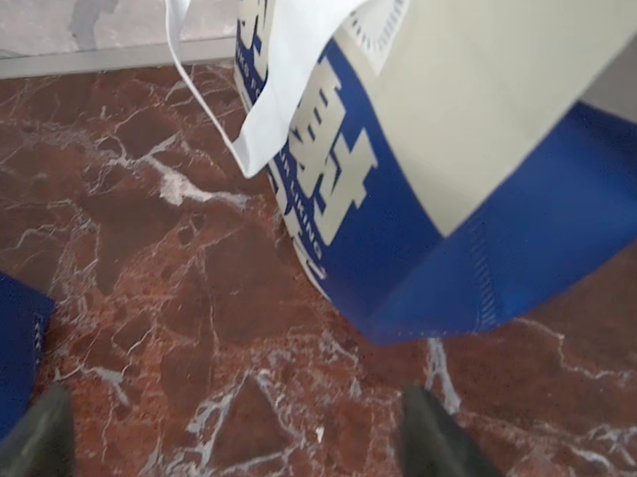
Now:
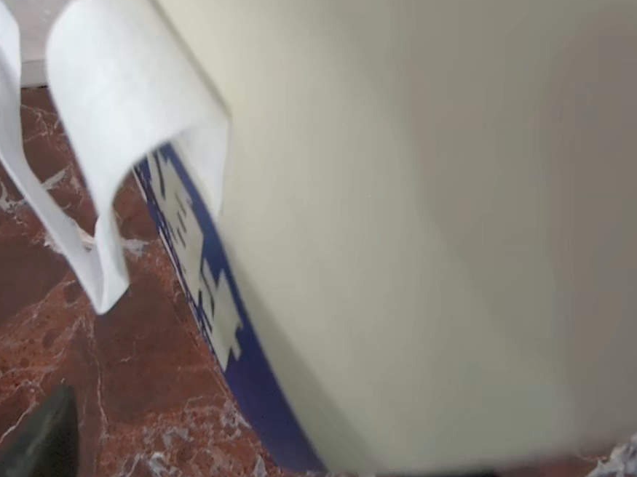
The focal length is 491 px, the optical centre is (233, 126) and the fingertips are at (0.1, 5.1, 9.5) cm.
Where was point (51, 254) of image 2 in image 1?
[166, 204]
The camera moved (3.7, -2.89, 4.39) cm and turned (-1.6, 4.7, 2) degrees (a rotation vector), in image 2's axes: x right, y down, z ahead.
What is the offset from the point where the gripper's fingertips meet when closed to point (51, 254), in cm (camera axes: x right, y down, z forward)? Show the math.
In image 1: (166, 204)
Lens distortion: small
Without the rotation = (166, 204) rotated by (1.6, -4.7, -2) degrees = (127, 194)
Parallax in x = 127 - 51 = 76 px
Pixels from centre = 127 - 233 = -106 px
Depth = (focal length * move right - pixels from centre * move ahead) / parallax = (491 * 3.7 - (-106) * 4.39) / 76 = (1816.7 - (-465.34)) / 76 = 2282.04 / 76 = 30.0 cm
Right of the camera ≈ -11.1 cm
Down from the camera ≈ 7.3 cm
Offset = (right, down, depth) - fingertips = (-11.1, 7.3, 30.0) - (0.1, 5.1, 9.5) = (-11.2, 2.2, 20.5) cm
Would closing now pinch that exact spot? no
